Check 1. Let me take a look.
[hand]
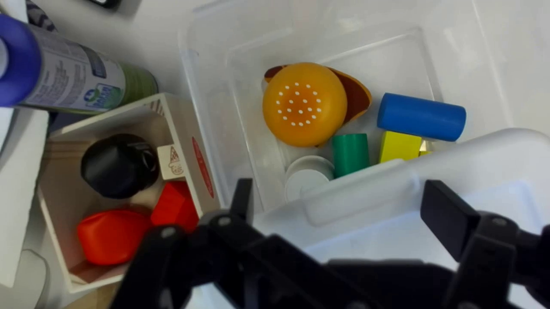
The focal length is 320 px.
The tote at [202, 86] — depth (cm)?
Depth: 19.9 cm.
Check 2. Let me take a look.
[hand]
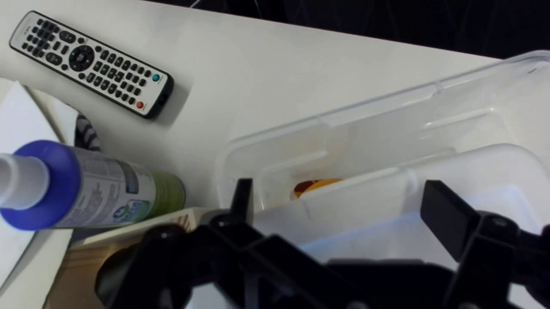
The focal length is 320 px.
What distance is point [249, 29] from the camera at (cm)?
33.0 cm, roughly.
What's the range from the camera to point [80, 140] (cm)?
That's 28.8 cm.
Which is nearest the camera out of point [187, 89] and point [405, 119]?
Should be point [405, 119].
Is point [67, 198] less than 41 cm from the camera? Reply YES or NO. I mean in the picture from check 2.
YES
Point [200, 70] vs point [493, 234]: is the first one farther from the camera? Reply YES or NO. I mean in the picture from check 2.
YES
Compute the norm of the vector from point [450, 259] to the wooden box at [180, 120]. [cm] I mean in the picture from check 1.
My estimate is 20.6 cm.
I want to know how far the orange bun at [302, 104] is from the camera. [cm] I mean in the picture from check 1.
Roughly 25.3 cm.
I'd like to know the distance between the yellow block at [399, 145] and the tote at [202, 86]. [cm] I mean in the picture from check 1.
16.3 cm
